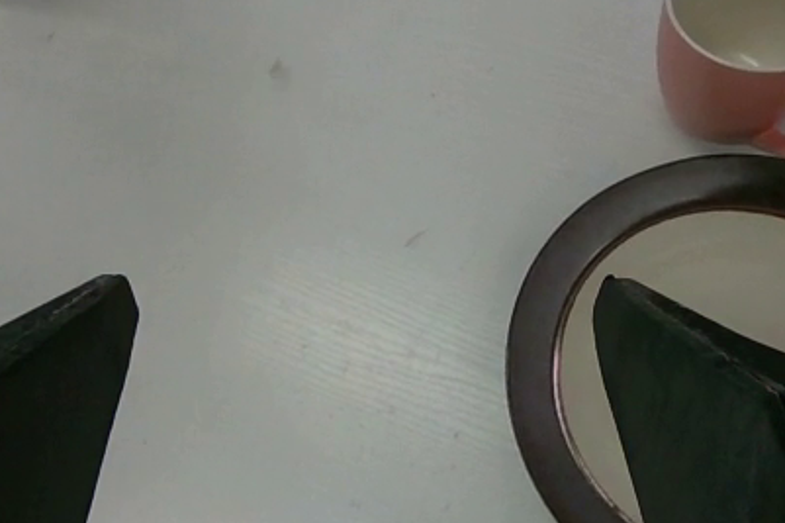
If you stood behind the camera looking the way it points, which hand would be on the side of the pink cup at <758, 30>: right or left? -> right
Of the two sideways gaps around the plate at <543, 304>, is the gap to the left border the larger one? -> yes
